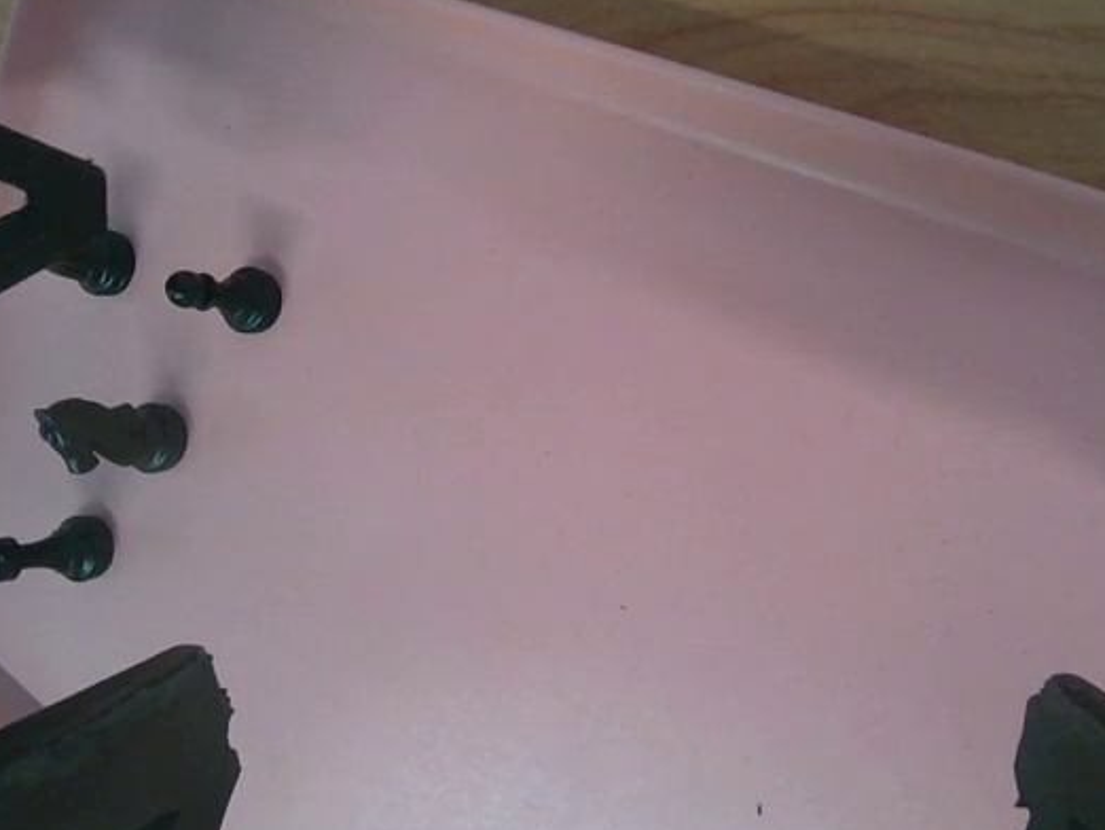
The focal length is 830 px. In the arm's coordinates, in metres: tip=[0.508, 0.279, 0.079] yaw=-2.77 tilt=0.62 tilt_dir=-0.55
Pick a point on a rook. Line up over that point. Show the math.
Rook: pixel (47, 551)
Where the gripper would land: (763, 612)
Error right in the picture ≈ -0.179 m
Error up in the picture ≈ 0.002 m
Picture right, in the arm's axes = (cos(yaw), sin(yaw)) = (cos(-2.77), sin(-2.77)) = (-0.932, -0.363)
Picture up, in the arm's axes = (-sin(yaw), cos(yaw)) = (0.363, -0.932)
Move = error right × picture right + error up × picture up = -0.179 × (-0.932, -0.363) + 0.002 × (0.363, -0.932) = (0.168, 0.063) m
Goal = tip + move = (0.508, 0.279) + (0.168, 0.063) = (0.676, 0.342) m
Length of the move = √(0.168² + 0.063²) = 0.179 m
Lined up to begin with (within 0.02 m)? 0.179 ≥ 0.02, so no
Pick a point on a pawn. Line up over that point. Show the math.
Pawn: pixel (229, 295)
Where the gripper would land: (763, 612)
Error right in the picture ≈ -0.119 m
Error up in the picture ≈ 0.064 m
Picture right, in the arm's axes = (cos(yaw), sin(yaw)) = (cos(-2.77), sin(-2.77)) = (-0.932, -0.363)
Picture up, in the arm's axes = (-sin(yaw), cos(yaw)) = (0.363, -0.932)
Move = error right × picture right + error up × picture up = -0.119 × (-0.932, -0.363) + 0.064 × (0.363, -0.932) = (0.134, -0.016) m
Goal = tip + move = (0.508, 0.279) + (0.134, -0.016) = (0.642, 0.263) m
Length of the move = √(0.134² + (-0.016)²) = 0.135 m
Lined up to begin with (within 0.02 m)? 0.135 ≥ 0.02, so no
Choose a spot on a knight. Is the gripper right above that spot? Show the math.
Knight: pixel (115, 432)
Where the gripper would land: (763, 612)
Error right in the picture ≈ -0.150 m
Error up in the picture ≈ 0.033 m
Picture right, in the arm's axes = (cos(yaw), sin(yaw)) = (cos(-2.77), sin(-2.77)) = (-0.932, -0.363)
Picture up, in the arm's axes = (-sin(yaw), cos(yaw)) = (0.363, -0.932)
Move = error right × picture right + error up × picture up = -0.150 × (-0.932, -0.363) + 0.033 × (0.363, -0.932) = (0.152, 0.024) m
Goal = tip + move = (0.508, 0.279) + (0.152, 0.024) = (0.660, 0.303) m
Length of the move = √(0.152² + 0.024²) = 0.154 m
Lined up (within 0.02 m)? 0.154 ≥ 0.02, so no
